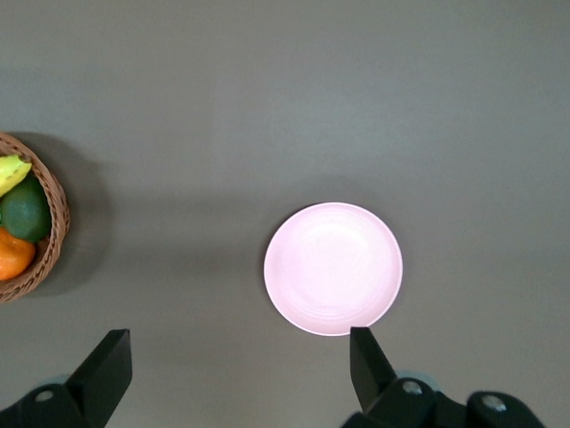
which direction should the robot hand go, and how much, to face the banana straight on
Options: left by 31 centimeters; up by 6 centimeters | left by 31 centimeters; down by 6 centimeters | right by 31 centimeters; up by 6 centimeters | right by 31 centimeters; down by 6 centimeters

left by 31 centimeters; up by 6 centimeters

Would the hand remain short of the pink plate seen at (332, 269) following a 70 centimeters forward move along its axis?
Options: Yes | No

No

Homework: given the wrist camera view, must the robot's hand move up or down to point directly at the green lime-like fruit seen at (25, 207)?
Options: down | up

up

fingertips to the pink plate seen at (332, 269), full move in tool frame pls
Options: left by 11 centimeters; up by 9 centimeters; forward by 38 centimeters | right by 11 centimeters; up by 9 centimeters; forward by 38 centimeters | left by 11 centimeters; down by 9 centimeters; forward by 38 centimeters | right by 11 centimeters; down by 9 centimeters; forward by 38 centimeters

right by 11 centimeters; down by 9 centimeters; forward by 38 centimeters

